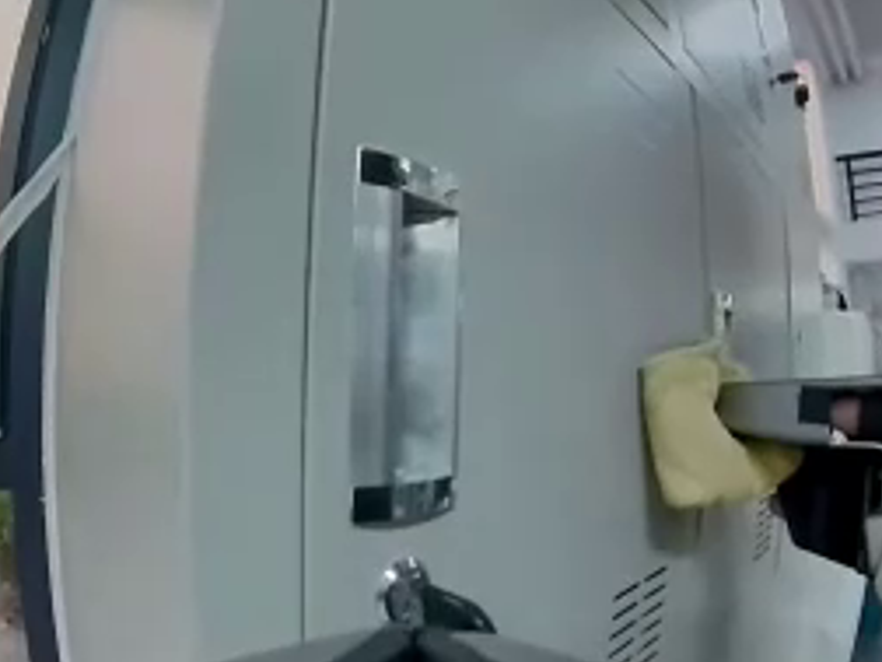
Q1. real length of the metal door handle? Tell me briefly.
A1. 10.9 cm.

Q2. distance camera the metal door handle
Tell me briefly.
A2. Roughly 15.4 cm.

